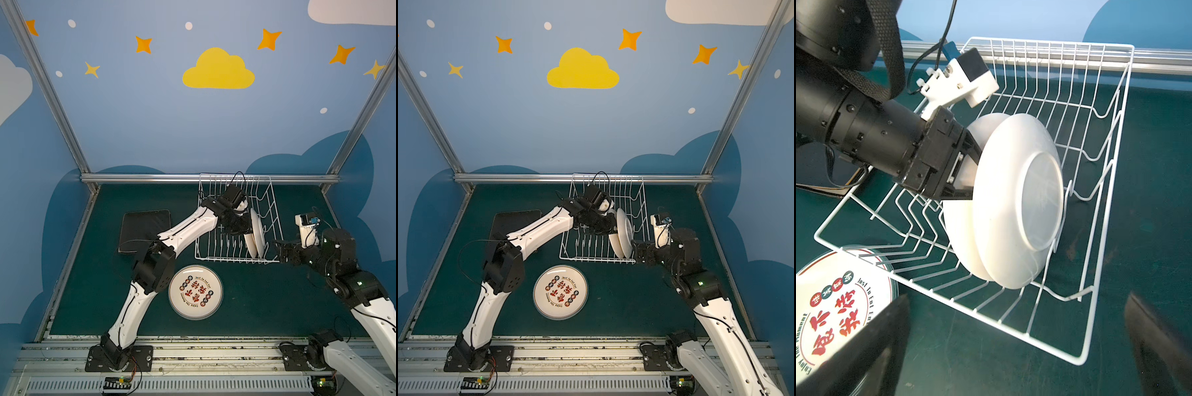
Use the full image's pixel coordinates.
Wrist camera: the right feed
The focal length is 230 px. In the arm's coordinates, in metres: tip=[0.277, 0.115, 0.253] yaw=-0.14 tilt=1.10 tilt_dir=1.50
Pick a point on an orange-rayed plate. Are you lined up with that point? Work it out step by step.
Orange-rayed plate: at (1020, 208)
Going straight down, the gripper lands at: (1036, 335)
Offset right in the picture ≈ -0.004 m
Offset up in the picture ≈ 0.099 m
Picture right, in the arm's axes = (cos(yaw), sin(yaw)) = (cos(-0.14), sin(-0.14)) = (0.990, -0.140)
Picture up, in the arm's axes = (-sin(yaw), cos(yaw)) = (0.140, 0.990)
Move = offset right · picture right + offset up · picture up = -0.004 · (0.990, -0.140) + 0.099 · (0.140, 0.990) = (0.010, 0.099) m
Goal = tip + move = (0.277, 0.115) + (0.010, 0.099) = (0.287, 0.214) m
Length of the move = √(0.010² + 0.099²) = 0.100 m
Lined up (within 0.02 m)? 0.100 ≥ 0.02, so no
